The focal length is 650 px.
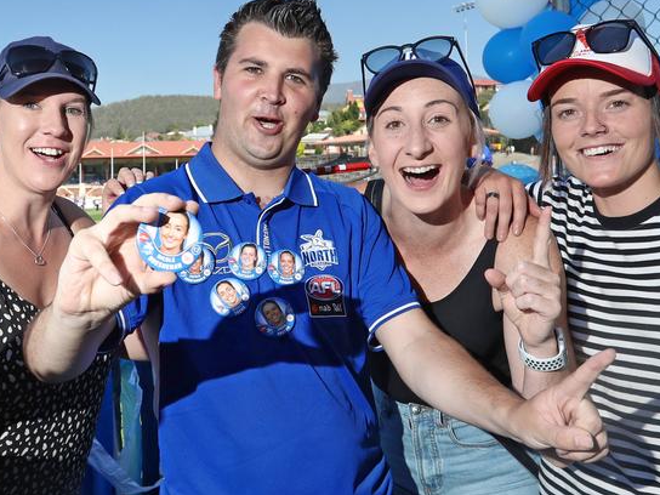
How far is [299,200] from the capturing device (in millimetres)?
2136

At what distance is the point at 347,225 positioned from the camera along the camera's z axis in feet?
7.31

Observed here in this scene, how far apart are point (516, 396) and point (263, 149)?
1.05m

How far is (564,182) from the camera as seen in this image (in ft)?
8.62

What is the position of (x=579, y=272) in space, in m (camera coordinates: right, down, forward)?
(0.80, 0.08, 2.25)

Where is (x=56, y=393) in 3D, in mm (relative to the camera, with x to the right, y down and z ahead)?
(-850, 453, 1957)

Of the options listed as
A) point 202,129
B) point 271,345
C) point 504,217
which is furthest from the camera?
point 202,129

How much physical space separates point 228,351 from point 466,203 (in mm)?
1160

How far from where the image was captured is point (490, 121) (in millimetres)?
6806

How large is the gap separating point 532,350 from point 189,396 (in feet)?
3.26

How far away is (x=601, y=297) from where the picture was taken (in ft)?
7.12

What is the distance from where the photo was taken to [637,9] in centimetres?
474

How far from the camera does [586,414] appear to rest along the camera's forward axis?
5.58 ft

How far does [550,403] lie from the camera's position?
1.75m

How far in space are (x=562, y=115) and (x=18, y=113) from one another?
1859mm

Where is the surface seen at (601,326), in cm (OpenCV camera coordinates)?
(83, 24, 215)

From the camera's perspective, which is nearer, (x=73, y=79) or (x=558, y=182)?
(x=73, y=79)

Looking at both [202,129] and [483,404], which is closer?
[483,404]

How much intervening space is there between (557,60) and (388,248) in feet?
2.75

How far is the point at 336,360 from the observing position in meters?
2.06

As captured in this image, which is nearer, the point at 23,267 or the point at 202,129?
the point at 23,267

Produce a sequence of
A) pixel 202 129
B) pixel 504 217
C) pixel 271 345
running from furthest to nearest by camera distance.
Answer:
pixel 202 129 > pixel 504 217 > pixel 271 345

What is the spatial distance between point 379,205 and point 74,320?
1466 mm
